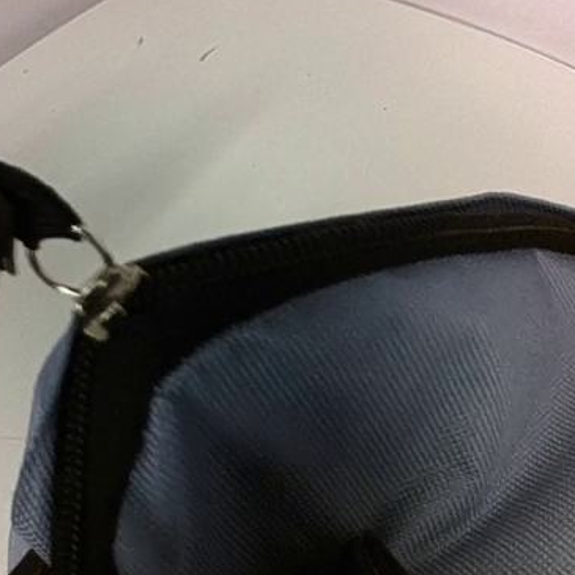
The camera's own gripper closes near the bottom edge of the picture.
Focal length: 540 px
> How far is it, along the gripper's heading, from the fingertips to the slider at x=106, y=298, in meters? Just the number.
0.008
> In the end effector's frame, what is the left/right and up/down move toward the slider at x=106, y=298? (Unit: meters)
left by 0.019, then up by 0.052
